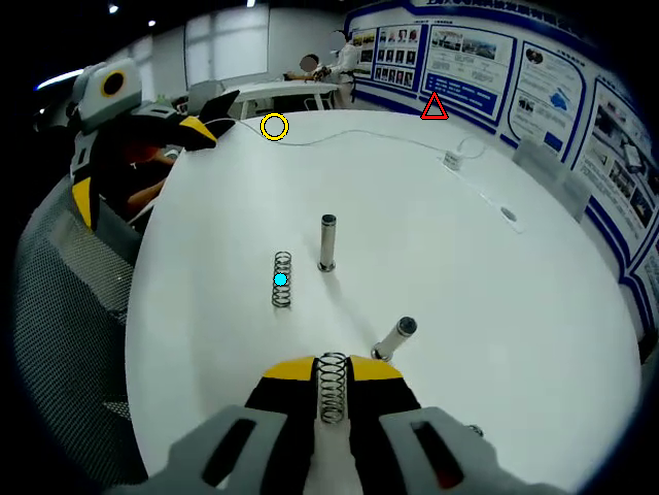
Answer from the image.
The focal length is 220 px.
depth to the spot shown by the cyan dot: 0.19 m
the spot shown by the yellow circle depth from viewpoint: 0.51 m
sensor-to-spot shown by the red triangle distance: 1.97 m
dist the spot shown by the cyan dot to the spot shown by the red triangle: 2.85 m
